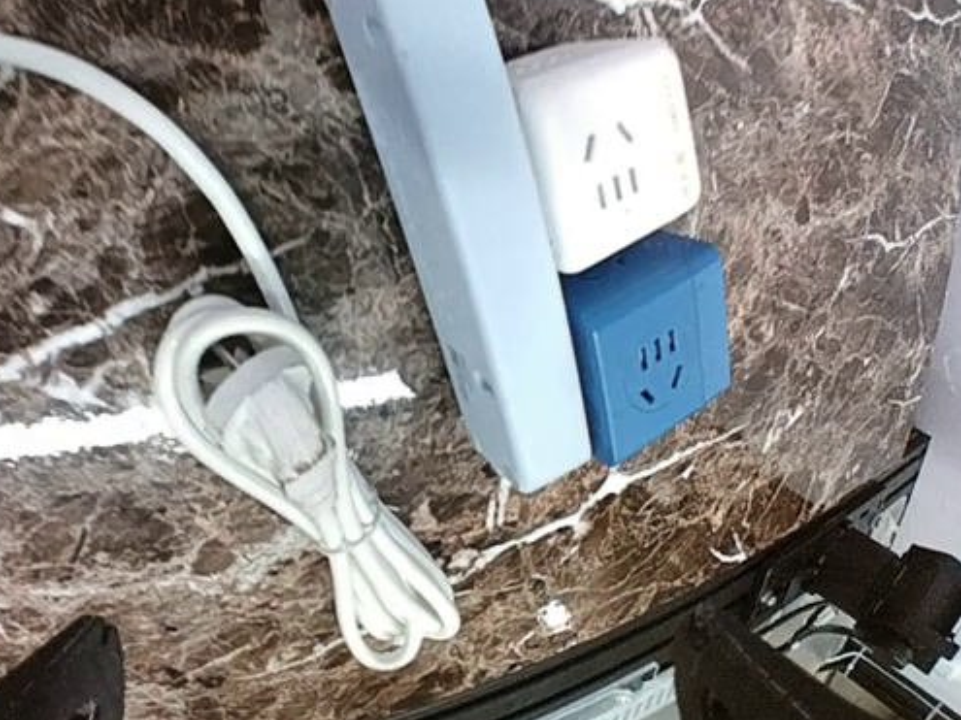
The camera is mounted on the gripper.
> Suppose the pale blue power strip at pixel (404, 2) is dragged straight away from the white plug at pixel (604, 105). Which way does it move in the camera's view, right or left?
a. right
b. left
b
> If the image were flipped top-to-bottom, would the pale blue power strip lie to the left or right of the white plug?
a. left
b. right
a
